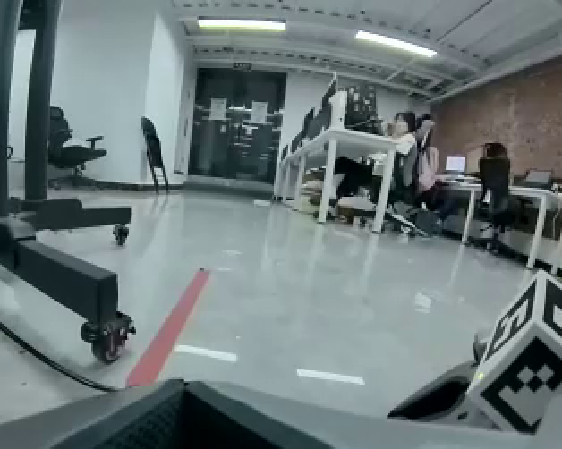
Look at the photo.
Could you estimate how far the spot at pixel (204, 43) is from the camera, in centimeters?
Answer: 426
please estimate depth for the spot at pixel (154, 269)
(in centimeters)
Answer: 57
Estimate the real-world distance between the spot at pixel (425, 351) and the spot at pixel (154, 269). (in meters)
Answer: 0.58
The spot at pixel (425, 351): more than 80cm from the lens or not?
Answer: No
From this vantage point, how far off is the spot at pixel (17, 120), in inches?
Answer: 101
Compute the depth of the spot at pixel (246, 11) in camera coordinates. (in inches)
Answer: 139
